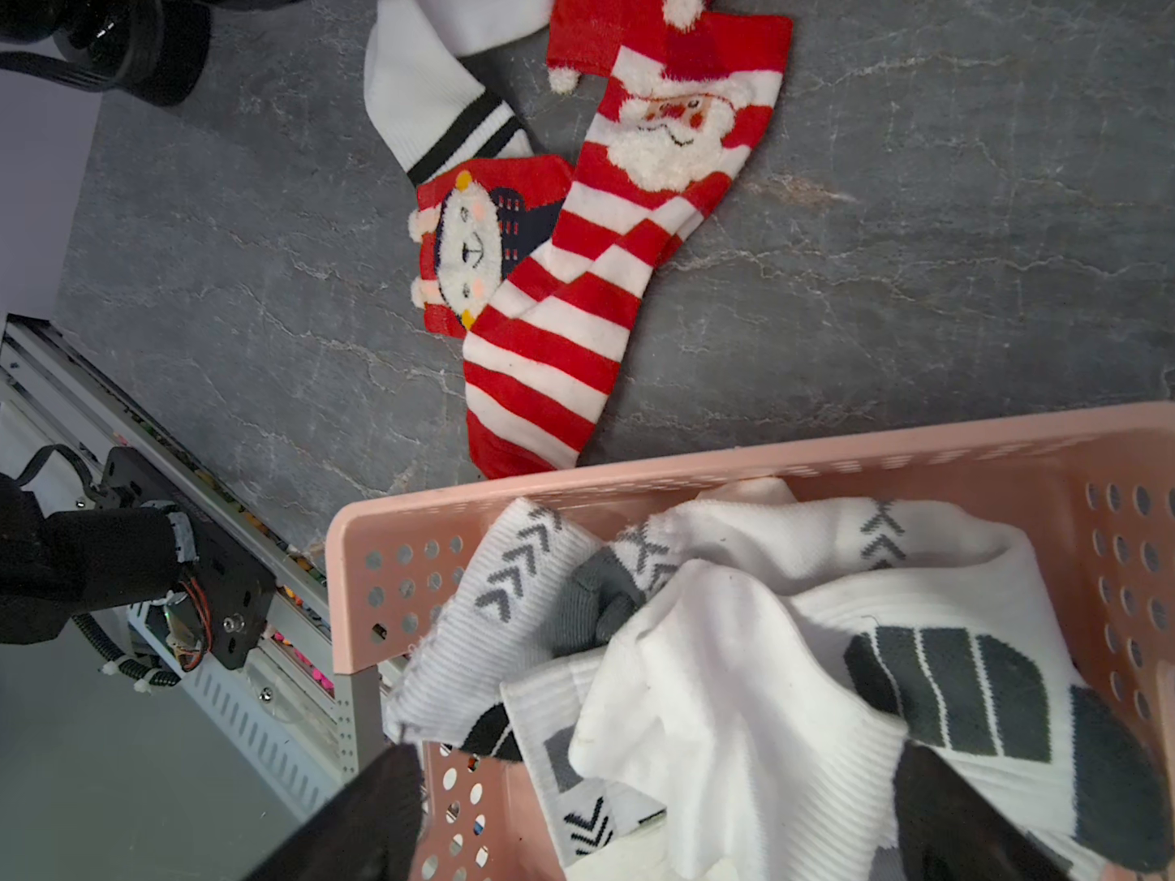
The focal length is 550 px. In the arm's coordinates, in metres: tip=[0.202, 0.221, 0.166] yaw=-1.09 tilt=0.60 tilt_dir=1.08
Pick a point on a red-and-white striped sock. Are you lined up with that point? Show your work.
Red-and-white striped sock: at (593, 276)
Spot straight below the gripper: (753, 644)
Error right in the image ≈ -0.082 m
Error up in the image ≈ 0.139 m
Image right, in the arm's axes = (cos(yaw), sin(yaw)) = (cos(-1.09), sin(-1.09)) = (0.462, -0.887)
Image up, in the arm's axes = (-sin(yaw), cos(yaw)) = (0.887, 0.462)
Move = error right × image right + error up × image up = -0.082 × (0.462, -0.887) + 0.139 × (0.887, 0.462) = (0.085, 0.137) m
New position = tip + move = (0.202, 0.221) + (0.085, 0.137) = (0.287, 0.358) m
Length of the move = √(0.085² + 0.137²) = 0.161 m
Lined up (within 0.02 m)? 0.161 ≥ 0.02, so no
